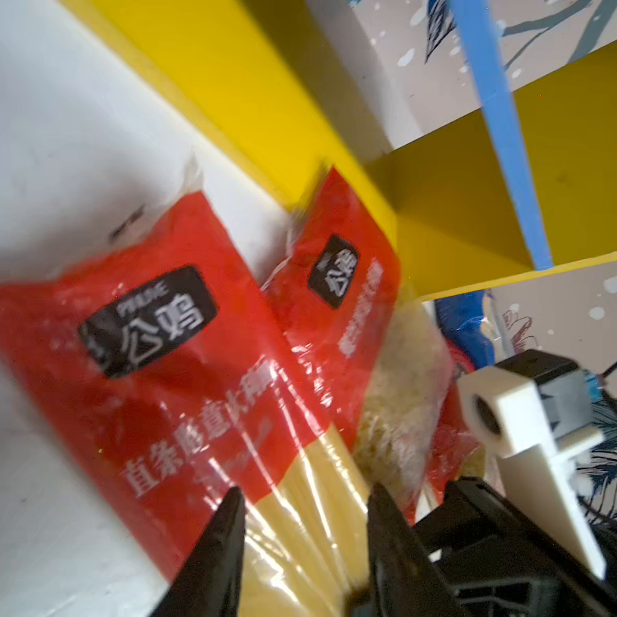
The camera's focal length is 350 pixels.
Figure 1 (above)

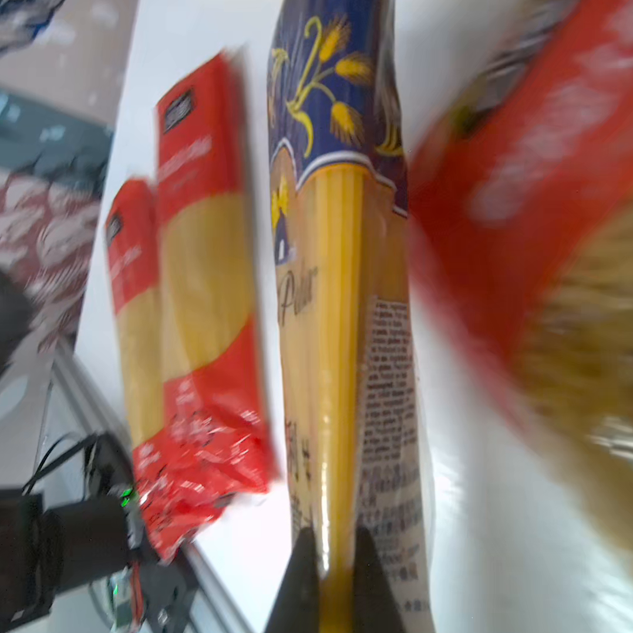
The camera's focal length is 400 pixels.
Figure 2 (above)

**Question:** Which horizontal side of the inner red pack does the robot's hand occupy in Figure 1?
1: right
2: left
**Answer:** 1

